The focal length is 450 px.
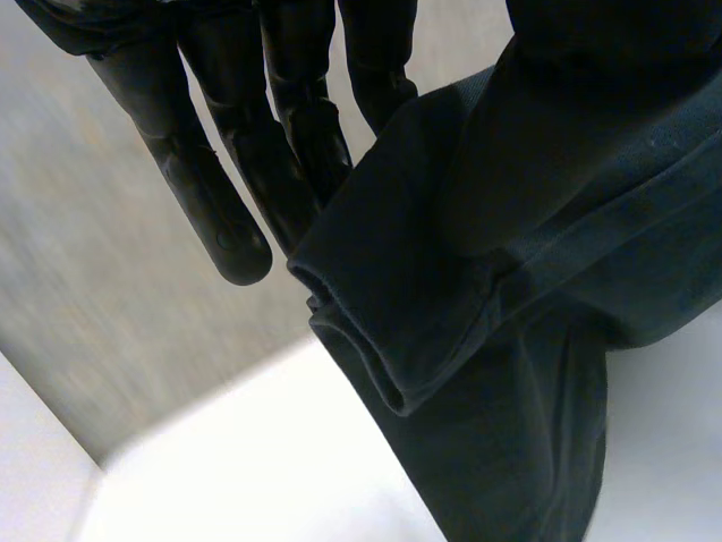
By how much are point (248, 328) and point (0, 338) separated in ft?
1.14

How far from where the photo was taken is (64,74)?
59.5 centimetres

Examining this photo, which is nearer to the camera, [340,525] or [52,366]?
[340,525]

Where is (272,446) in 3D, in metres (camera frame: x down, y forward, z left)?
(0.225, 0.567, 0.113)

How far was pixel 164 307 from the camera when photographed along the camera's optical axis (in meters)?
0.70

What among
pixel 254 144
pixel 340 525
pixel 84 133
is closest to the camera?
pixel 254 144

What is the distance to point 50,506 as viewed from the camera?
56.5 cm

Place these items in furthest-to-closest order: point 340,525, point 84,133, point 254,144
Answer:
1. point 84,133
2. point 340,525
3. point 254,144

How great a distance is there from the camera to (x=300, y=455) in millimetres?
531

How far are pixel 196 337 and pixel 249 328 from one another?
0.09m

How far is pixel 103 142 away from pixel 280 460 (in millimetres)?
499

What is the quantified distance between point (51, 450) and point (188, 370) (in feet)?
0.69

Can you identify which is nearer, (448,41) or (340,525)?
(340,525)

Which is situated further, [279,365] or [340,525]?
[279,365]

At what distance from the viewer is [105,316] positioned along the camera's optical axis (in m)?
0.67

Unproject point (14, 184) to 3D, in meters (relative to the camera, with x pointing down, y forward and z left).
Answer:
(-0.118, 0.602, 0.472)

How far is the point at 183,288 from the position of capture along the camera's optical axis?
0.70 m

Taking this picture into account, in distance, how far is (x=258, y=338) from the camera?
759 millimetres

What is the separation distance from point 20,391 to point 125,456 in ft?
0.58

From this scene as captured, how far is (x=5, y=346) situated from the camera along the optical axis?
0.64 m

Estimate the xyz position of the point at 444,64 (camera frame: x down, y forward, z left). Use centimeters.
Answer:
(-35.8, 77.0, -14.5)

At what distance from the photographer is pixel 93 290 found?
66.1 cm

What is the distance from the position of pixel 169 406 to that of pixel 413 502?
1.583 ft
